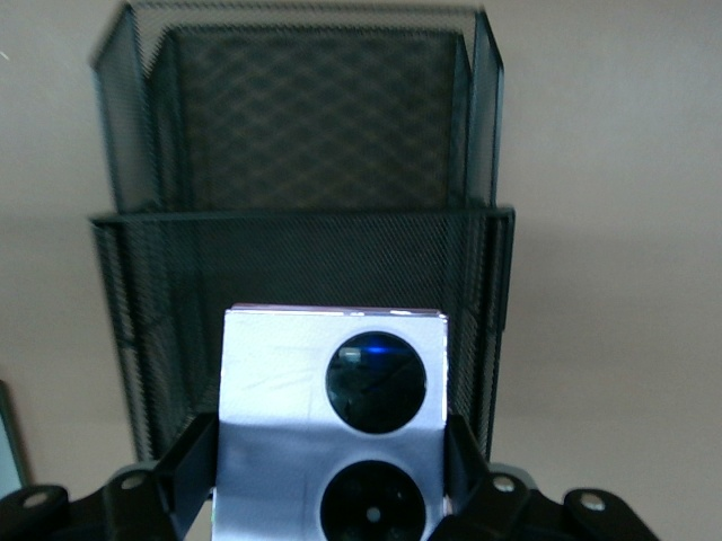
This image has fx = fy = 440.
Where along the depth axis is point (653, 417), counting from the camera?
Approximately 495 millimetres.
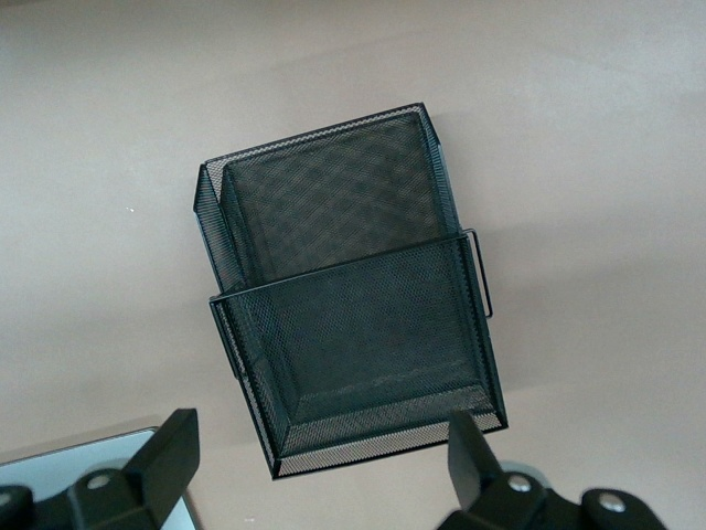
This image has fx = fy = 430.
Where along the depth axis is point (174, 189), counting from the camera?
Approximately 534 millimetres.
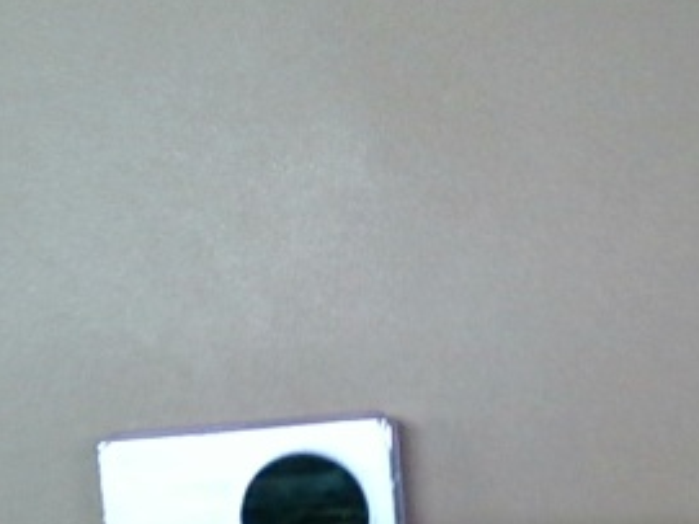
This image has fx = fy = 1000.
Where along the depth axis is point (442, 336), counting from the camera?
Approximately 257 millimetres.
